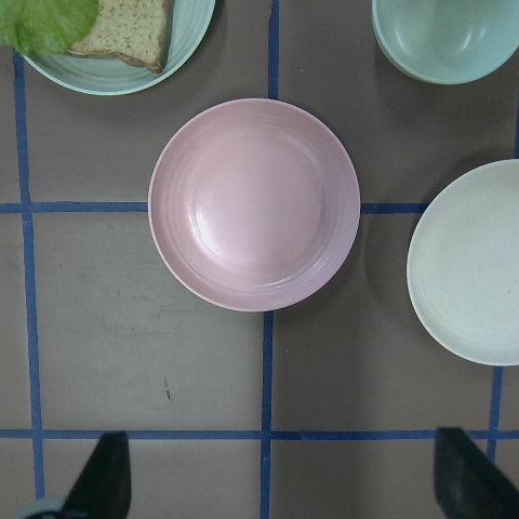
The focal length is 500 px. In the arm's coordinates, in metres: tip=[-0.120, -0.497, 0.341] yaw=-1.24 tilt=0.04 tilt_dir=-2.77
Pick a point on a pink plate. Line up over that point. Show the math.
Pink plate: at (254, 195)
Spot straight below the gripper: (251, 268)
Error right in the picture ≈ 0.004 m
Error up in the picture ≈ 0.075 m
Picture right, in the arm's axes = (cos(yaw), sin(yaw)) = (cos(-1.24), sin(-1.24)) = (0.325, -0.946)
Picture up, in the arm's axes = (-sin(yaw), cos(yaw)) = (0.946, 0.325)
Move = error right × picture right + error up × picture up = 0.004 × (0.325, -0.946) + 0.075 × (0.946, 0.325) = (0.072, 0.021) m
Target = tip + move = (-0.120, -0.497) + (0.072, 0.021) = (-0.048, -0.476) m
Length of the move = √(0.072² + 0.021²) = 0.075 m
Lined up before the move (within 0.02 m)? 0.075 ≥ 0.02, so no
